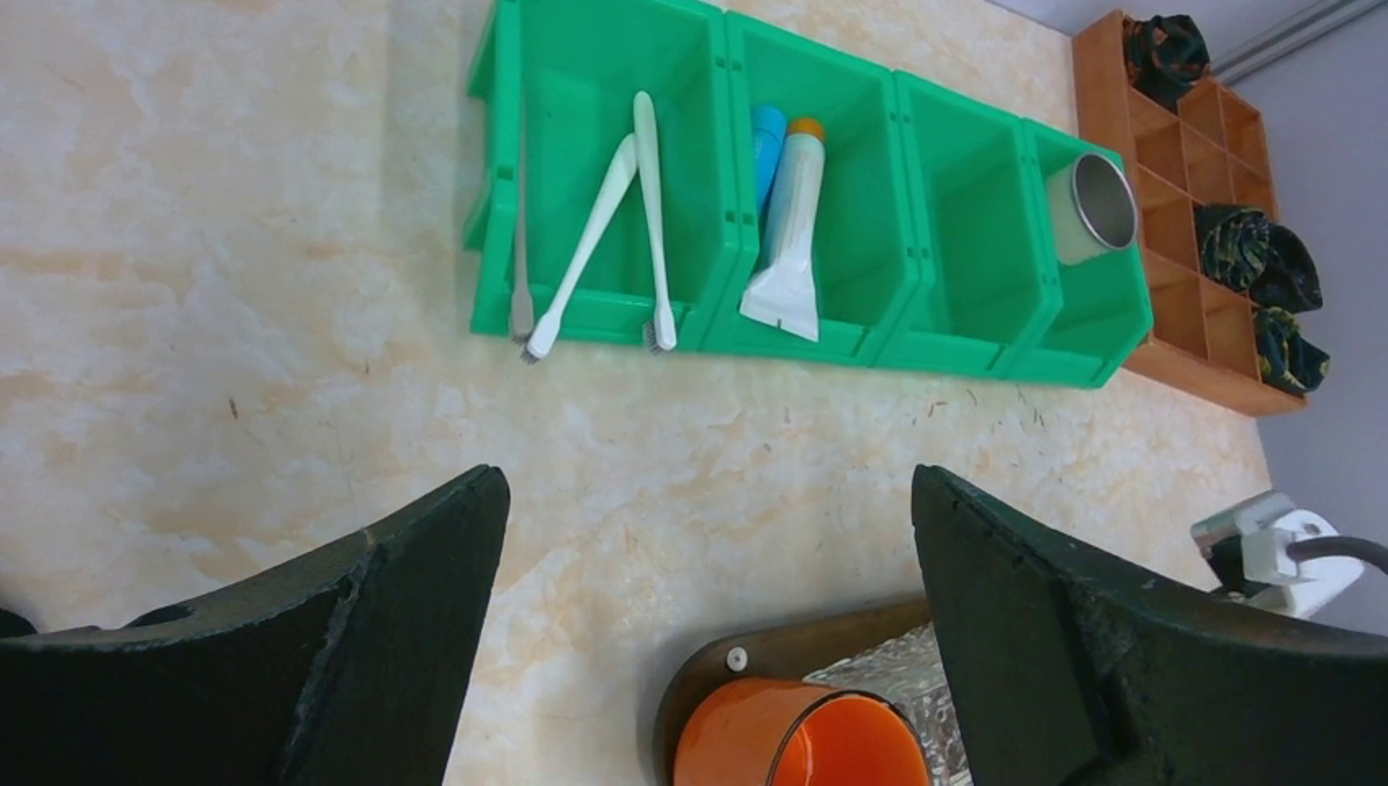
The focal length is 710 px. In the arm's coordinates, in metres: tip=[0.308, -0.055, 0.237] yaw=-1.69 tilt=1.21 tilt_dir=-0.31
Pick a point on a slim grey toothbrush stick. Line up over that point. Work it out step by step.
Slim grey toothbrush stick: pixel (521, 198)
Spot straight below the gripper: (499, 554)
Error right in the image: about -0.017 m (measured parallel to the ground, though from here the point appears right of the landing spot)
Error up in the image: about 0.149 m
Image right, in the arm's axes = (cos(yaw), sin(yaw)) = (cos(-1.69), sin(-1.69)) = (-0.119, -0.993)
Image up, in the arm's axes = (-sin(yaw), cos(yaw)) = (0.993, -0.119)
Move = error right * image right + error up * image up = -0.017 * (-0.119, -0.993) + 0.149 * (0.993, -0.119) = (0.150, -0.001) m
Goal = tip + move = (0.308, -0.055) + (0.150, -0.001) = (0.458, -0.056) m
Distance to move = sqrt(0.150^2 + (-0.001)^2) = 0.150 m
Lined up before the move (within 0.02 m)? 0.150 >= 0.02, so no
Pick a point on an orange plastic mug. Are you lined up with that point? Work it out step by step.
Orange plastic mug: pixel (817, 744)
Spot straight below the gripper: (499, 554)
Error right in the image: about 0.152 m
Error up in the image: about -0.090 m
Image right, in the arm's axes = (cos(yaw), sin(yaw)) = (cos(-1.69), sin(-1.69)) = (-0.119, -0.993)
Image up, in the arm's axes = (-sin(yaw), cos(yaw)) = (0.993, -0.119)
Move = error right * image right + error up * image up = 0.152 * (-0.119, -0.993) + (-0.090) * (0.993, -0.119) = (-0.107, -0.140) m
Goal = tip + move = (0.308, -0.055) + (-0.107, -0.140) = (0.201, -0.195) m
Distance to move = sqrt((-0.107)^2 + (-0.140)^2) = 0.176 m
Lined up (within 0.02 m)? 0.176 >= 0.02, so no
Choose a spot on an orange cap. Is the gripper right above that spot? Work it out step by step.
Orange cap: pixel (804, 128)
Spot straight below the gripper: (499, 554)
Error right in the image: about 0.164 m
Error up in the image: about 0.271 m
Image right, in the arm's axes = (cos(yaw), sin(yaw)) = (cos(-1.69), sin(-1.69)) = (-0.119, -0.993)
Image up, in the arm's axes = (-sin(yaw), cos(yaw)) = (0.993, -0.119)
Move = error right * image right + error up * image up = 0.164 * (-0.119, -0.993) + 0.271 * (0.993, -0.119) = (0.250, -0.195) m
Goal = tip + move = (0.308, -0.055) + (0.250, -0.195) = (0.558, -0.250) m
Distance to move = sqrt(0.250^2 + (-0.195)^2) = 0.317 m
Lined up (within 0.02 m)? 0.317 >= 0.02, so no
